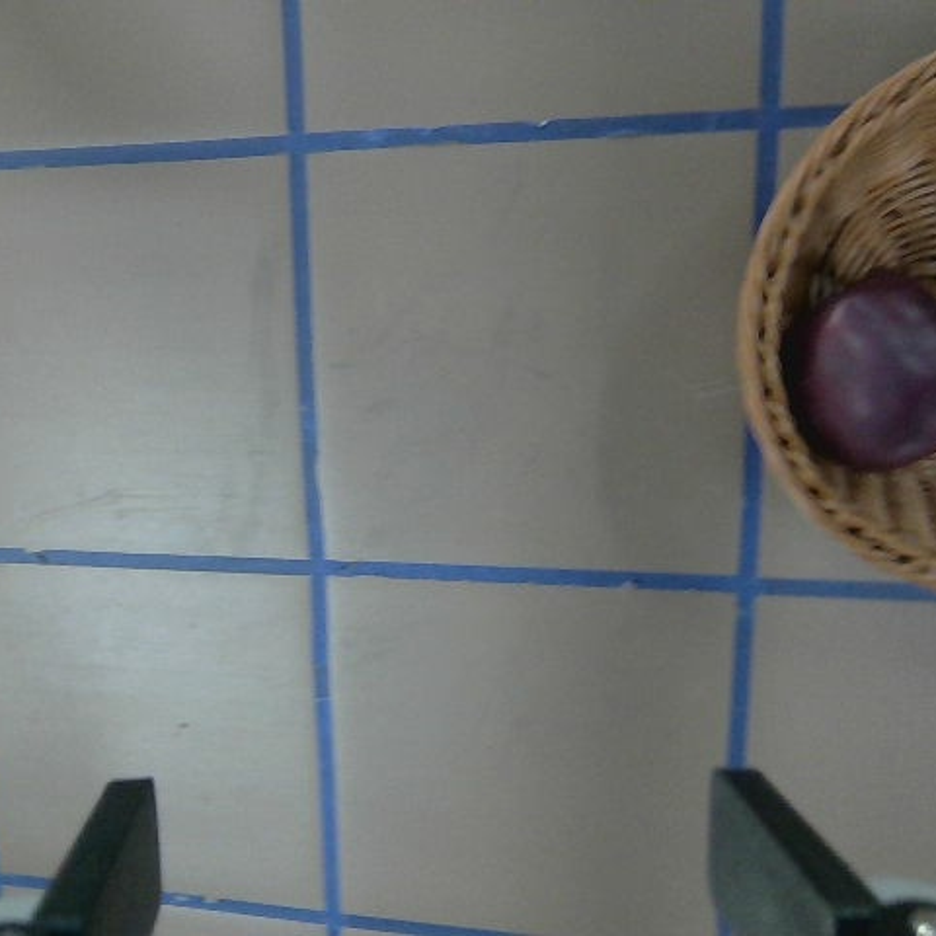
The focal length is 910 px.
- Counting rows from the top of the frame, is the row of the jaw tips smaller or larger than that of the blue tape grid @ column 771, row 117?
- larger
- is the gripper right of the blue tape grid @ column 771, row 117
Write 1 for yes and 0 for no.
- 0
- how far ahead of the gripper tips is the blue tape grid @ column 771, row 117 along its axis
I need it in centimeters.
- 29.8cm
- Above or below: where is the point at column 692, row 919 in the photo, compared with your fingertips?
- below
